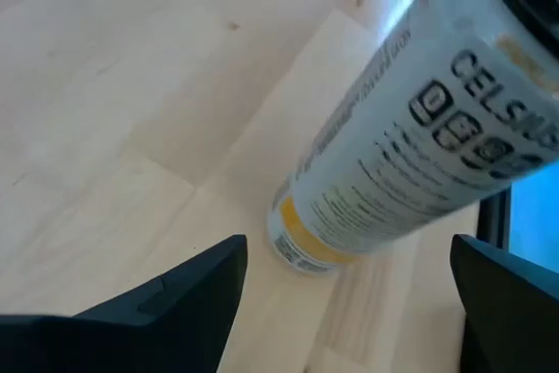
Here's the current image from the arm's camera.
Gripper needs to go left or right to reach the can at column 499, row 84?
Right.
